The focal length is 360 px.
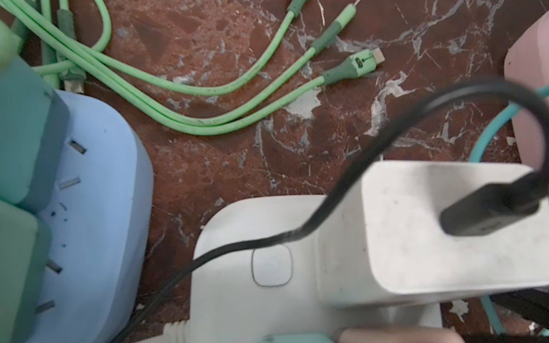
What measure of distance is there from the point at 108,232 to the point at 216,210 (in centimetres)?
4.9

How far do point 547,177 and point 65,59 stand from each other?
0.632ft

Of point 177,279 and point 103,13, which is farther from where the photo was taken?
point 103,13

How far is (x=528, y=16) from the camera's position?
0.741ft

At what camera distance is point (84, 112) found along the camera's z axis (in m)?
0.151

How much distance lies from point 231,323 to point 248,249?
0.084 ft

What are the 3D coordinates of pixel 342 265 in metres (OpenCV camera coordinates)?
(0.020, 0.026, 0.102)

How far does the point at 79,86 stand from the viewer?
18.3 centimetres

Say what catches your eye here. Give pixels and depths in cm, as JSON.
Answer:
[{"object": "white socket", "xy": [225, 305], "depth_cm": 12.9}]

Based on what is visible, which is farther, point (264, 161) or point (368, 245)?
point (264, 161)

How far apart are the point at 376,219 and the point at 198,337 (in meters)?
0.079

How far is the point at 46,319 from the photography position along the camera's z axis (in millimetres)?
126

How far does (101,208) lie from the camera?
14.0cm

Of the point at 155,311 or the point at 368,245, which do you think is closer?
the point at 368,245

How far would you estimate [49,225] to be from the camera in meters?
0.136

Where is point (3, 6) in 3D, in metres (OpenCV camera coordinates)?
(-0.118, -0.066, 0.183)

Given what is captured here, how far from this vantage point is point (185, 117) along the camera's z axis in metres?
0.181

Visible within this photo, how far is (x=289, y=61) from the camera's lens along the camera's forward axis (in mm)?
202
